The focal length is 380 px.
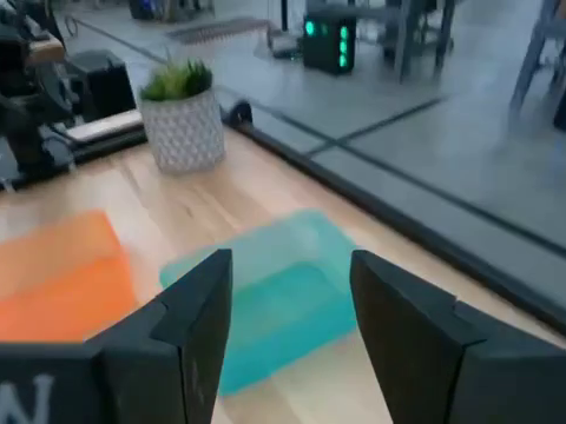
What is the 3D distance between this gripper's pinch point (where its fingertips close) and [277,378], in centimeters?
27.8

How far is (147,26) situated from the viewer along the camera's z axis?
506.1cm

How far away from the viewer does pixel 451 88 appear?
3484 mm

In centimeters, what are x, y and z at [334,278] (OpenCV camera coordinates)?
(5.6, 7.4, 43.2)

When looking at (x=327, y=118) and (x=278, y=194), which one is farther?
(x=327, y=118)

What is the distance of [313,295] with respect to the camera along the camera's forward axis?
0.434m

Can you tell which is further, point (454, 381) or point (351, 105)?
point (351, 105)

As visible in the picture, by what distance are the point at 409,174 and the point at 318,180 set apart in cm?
187.0

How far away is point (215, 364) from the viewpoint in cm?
9.3

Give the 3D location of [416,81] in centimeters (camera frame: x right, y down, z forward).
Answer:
(123.4, -121.1, 365.5)

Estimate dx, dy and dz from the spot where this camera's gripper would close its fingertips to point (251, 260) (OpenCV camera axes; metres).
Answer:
(-0.037, 0.036, 0.320)

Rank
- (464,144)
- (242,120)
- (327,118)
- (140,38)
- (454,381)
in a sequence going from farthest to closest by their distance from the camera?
(140,38), (327,118), (464,144), (242,120), (454,381)

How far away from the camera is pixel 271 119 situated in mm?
3074

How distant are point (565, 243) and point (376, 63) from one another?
9.405 feet

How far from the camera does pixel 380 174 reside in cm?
240.1

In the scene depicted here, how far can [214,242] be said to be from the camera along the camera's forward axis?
0.516 meters

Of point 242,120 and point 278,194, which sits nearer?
point 278,194

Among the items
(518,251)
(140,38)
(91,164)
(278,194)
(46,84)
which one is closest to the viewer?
(46,84)

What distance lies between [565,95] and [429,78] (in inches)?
48.31

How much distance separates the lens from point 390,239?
0.514 meters

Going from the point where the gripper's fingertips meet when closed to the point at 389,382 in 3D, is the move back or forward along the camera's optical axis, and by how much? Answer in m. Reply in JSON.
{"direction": "back", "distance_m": 0.024}

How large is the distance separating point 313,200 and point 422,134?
8.089ft

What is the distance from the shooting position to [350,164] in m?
2.518

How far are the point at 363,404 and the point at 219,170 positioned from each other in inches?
17.99

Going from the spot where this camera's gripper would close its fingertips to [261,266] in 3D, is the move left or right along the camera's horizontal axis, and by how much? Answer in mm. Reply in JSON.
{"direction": "left", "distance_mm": 27}

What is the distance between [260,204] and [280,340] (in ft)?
0.845

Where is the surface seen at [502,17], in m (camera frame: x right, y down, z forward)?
(2.269, -2.024, 4.138)
